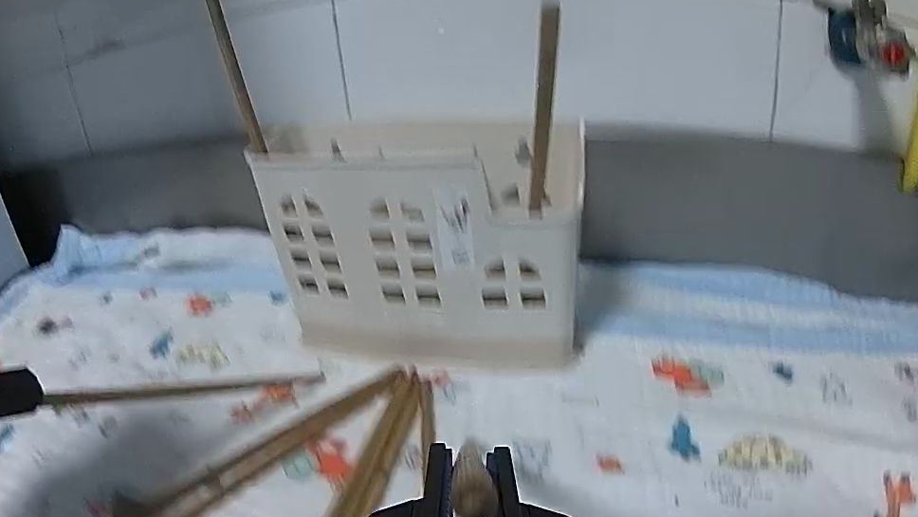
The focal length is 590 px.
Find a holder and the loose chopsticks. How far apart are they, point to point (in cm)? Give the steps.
Holder: pixel (426, 270), depth ≈ 33.5 cm
Loose chopsticks: pixel (282, 442), depth ≈ 32.9 cm
Difference across the image ≈ 13.2 cm
Depth difference = 33.5 - 32.9 = 0.6 cm
Distance = sqrt(difference across the image^2 + depth difference^2) = sqrt(13.2^2 + 0.6^2) = 13.2 cm
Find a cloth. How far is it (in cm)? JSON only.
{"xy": [796, 479], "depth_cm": 26.8}
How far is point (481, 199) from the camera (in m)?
0.299
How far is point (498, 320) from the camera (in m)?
0.348
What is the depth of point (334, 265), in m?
0.351
